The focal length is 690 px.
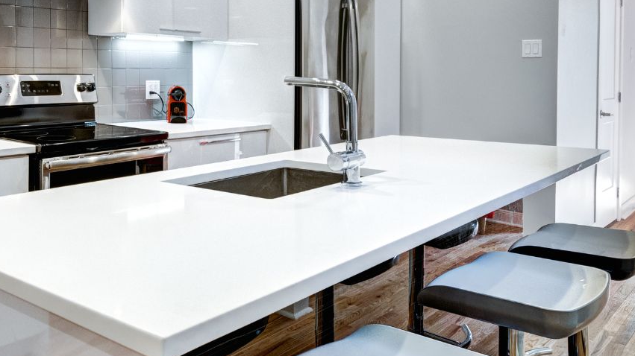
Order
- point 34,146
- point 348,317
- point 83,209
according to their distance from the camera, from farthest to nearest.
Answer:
point 34,146 > point 348,317 > point 83,209

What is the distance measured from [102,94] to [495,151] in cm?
206

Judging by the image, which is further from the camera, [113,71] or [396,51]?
[396,51]

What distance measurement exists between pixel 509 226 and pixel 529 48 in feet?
6.15

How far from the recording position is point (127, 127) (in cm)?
331

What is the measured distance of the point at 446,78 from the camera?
486 centimetres

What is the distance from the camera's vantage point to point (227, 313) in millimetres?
887

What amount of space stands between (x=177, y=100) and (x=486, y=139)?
2087mm

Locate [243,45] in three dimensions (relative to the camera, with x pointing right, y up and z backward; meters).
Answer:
(-0.46, 0.80, -4.10)

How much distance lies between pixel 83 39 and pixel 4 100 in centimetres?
65

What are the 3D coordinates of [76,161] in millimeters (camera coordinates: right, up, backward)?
(-1005, 65, -2727)

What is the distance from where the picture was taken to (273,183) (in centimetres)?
234

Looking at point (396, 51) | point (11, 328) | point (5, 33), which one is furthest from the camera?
point (396, 51)

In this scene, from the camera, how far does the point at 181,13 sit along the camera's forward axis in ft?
12.2

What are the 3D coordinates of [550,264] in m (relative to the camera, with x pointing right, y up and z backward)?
(0.58, -0.22, -1.97)

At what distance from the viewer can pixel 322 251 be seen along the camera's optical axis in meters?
1.21

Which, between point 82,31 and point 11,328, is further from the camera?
point 82,31

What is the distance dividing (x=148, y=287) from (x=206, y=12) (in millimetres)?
3166

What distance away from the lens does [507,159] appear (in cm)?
268

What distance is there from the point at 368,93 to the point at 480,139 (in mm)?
863

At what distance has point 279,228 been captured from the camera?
1.39m

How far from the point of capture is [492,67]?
15.4 feet
